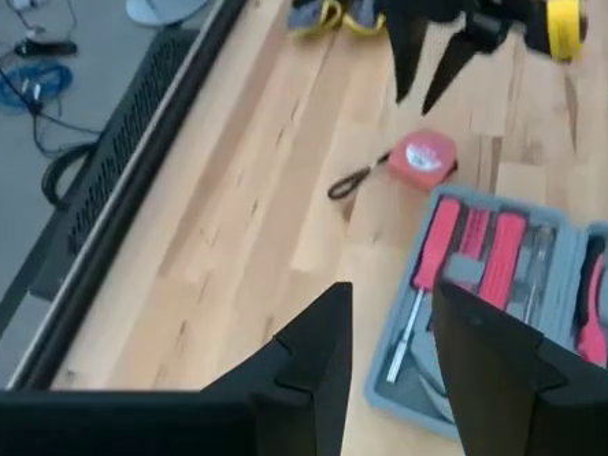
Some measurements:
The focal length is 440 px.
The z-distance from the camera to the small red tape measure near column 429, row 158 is 440 mm.
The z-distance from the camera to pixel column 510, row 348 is 67 mm.
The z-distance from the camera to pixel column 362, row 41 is 546 mm.
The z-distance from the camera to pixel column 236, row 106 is 545 mm.
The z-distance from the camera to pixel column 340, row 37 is 559 mm.
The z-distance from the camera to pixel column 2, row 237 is 1737 mm.
